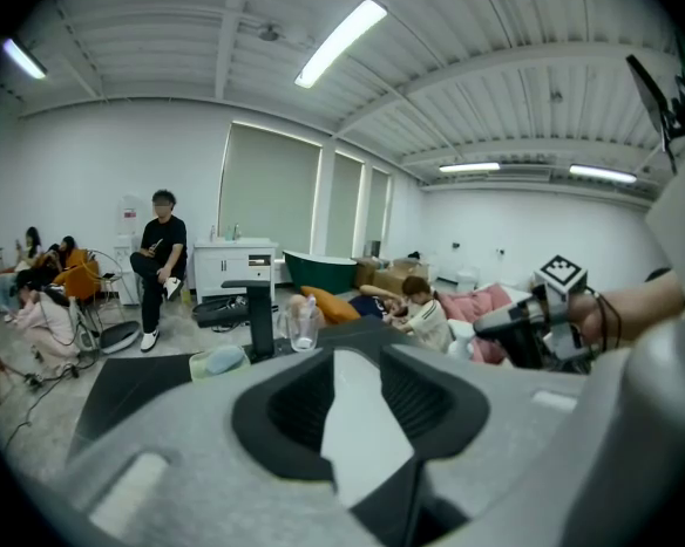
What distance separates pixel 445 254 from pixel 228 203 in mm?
4753

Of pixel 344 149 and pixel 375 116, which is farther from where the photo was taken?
pixel 344 149

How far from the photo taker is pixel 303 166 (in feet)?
8.498

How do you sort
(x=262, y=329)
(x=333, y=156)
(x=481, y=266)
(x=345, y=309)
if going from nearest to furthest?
(x=262, y=329), (x=345, y=309), (x=333, y=156), (x=481, y=266)

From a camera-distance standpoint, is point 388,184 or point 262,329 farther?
point 388,184

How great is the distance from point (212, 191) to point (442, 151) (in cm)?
382.2

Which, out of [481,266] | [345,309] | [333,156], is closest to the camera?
[345,309]

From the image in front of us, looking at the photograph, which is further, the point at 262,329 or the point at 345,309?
the point at 345,309

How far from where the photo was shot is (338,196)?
308.5 centimetres

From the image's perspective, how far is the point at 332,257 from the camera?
3364mm

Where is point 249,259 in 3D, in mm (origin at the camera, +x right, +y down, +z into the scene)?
(-1138, -161, 2015)

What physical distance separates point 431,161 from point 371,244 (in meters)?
2.144

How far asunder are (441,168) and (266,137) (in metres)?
3.136

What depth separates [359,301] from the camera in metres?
1.619

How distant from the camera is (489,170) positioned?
105.16 inches

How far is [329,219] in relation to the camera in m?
3.112

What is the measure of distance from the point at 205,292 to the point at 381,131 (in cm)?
355.8

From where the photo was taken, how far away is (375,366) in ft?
1.313

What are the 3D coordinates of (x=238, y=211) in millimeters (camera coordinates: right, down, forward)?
(-1516, -883, 2269)

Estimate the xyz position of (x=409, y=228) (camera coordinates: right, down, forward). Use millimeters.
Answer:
(1760, -1156, 4315)

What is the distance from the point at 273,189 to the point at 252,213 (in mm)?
500

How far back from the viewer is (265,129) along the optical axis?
2.058 meters

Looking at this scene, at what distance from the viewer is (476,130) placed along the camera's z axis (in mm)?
1738
